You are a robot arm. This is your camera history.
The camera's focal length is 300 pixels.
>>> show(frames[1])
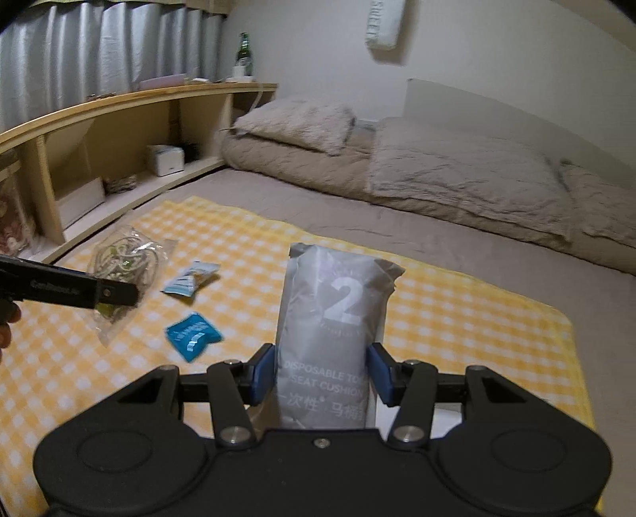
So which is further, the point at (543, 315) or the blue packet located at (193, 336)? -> The point at (543, 315).
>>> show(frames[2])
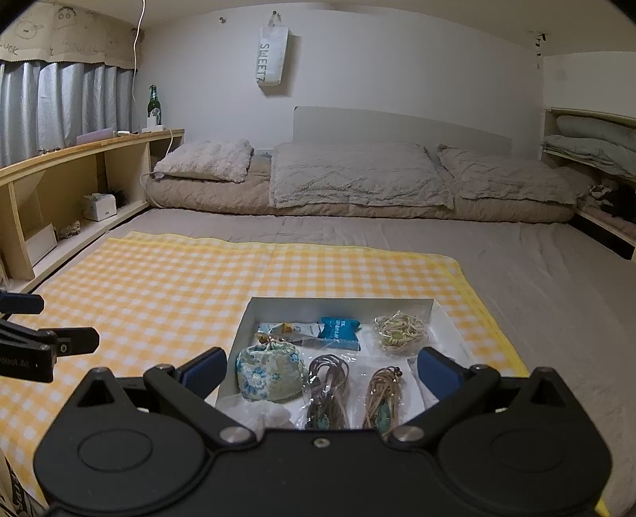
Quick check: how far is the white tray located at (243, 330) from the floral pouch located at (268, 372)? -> 0.093 m.
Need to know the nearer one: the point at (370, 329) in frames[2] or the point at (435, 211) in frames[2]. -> The point at (370, 329) in frames[2].
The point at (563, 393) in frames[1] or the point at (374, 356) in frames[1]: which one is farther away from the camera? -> The point at (563, 393) in frames[1].
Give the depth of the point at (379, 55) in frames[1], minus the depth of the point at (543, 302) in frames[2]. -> 0.368 m.
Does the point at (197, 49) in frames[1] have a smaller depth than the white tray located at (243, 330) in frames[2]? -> No.
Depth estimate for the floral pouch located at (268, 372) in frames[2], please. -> 0.353 m.
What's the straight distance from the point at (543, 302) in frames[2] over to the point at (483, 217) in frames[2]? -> 0.606 m.
